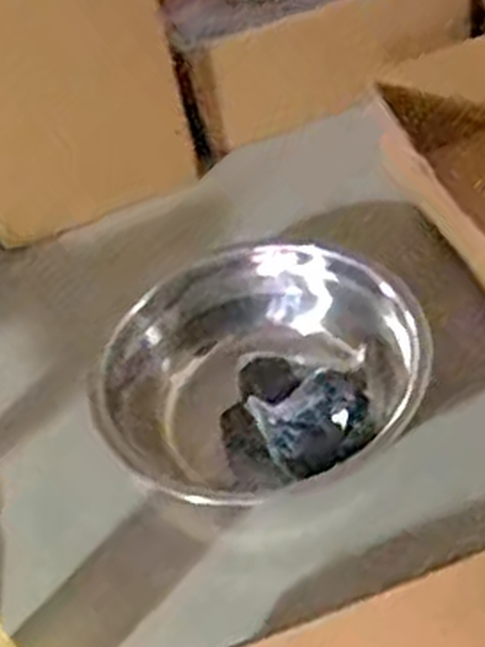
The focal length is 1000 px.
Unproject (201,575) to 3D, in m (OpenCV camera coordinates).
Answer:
(-0.028, 0.175, 0.700)

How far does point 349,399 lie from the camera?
0.75 metres

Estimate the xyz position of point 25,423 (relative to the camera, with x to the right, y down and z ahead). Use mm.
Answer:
(-189, 88, 900)

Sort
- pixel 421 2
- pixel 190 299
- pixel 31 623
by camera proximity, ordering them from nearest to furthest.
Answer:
pixel 31 623, pixel 190 299, pixel 421 2

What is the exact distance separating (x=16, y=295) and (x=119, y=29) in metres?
0.26

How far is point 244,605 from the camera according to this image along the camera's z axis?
0.70 metres

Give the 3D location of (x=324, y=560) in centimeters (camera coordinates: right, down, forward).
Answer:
(5.7, 16.6, 69.4)

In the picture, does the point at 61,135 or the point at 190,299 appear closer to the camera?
the point at 190,299

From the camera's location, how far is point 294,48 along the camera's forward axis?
1192 millimetres

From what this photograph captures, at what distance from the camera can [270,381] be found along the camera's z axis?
804mm

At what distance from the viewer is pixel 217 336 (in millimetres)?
811

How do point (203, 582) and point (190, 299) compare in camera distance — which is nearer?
point (203, 582)

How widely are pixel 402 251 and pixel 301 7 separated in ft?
1.42

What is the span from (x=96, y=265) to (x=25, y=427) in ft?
0.54

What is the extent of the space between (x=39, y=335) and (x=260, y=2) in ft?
1.85

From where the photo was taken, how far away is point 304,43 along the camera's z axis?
1189 millimetres

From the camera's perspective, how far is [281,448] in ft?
2.38

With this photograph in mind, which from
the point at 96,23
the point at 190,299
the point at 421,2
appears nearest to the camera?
the point at 190,299

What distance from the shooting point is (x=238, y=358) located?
80.9 cm

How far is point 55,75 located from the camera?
0.94m

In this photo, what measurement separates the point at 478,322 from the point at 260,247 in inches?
9.05

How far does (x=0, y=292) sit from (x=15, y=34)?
234 millimetres

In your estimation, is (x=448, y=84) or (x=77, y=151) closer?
(x=77, y=151)
